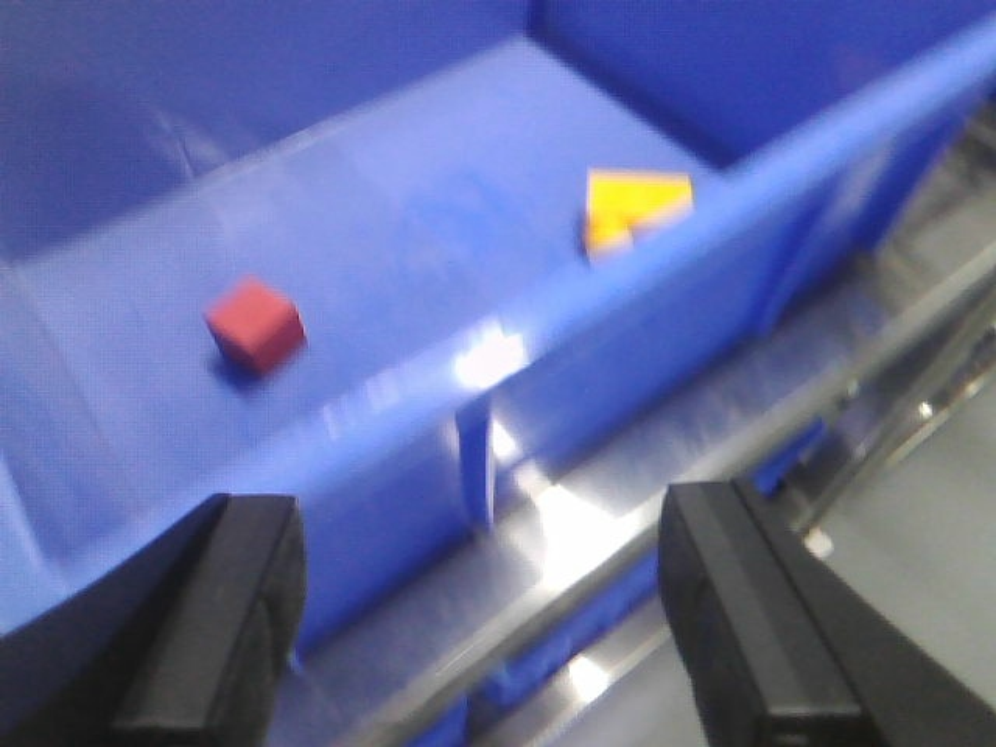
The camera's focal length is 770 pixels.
Question: If a horizontal line swept up the image from its bottom edge, which would it touch first, the yellow block at (632, 206) or the red cube at (254, 326)?
Answer: the red cube

Question: If you swept your gaze across the photo from one side edge to the other, which edge, right or left, should you start from to reach the red cube at (254, 326) as late as possible?
Answer: right

Question: Between the red cube at (254, 326) and the yellow block at (632, 206), which would min() with key set to pixel x return, the yellow block at (632, 206) or the red cube at (254, 326)?
Answer: the red cube

